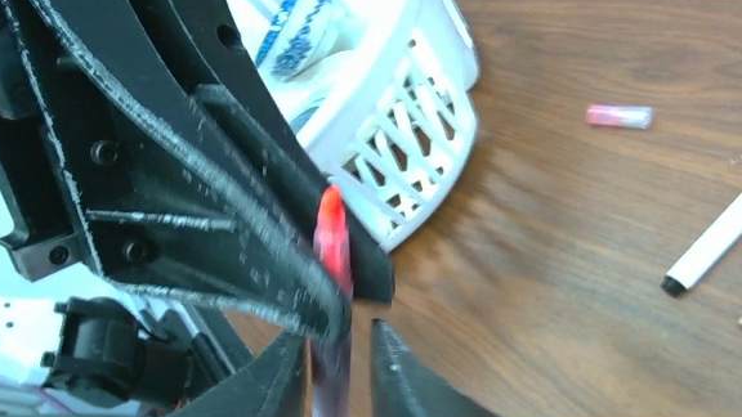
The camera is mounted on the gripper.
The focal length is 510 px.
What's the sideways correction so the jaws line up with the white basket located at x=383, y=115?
Right by 1.1 inches
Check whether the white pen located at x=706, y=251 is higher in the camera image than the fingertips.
Yes
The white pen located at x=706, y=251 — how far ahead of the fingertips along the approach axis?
4.1 inches
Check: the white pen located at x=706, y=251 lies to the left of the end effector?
No
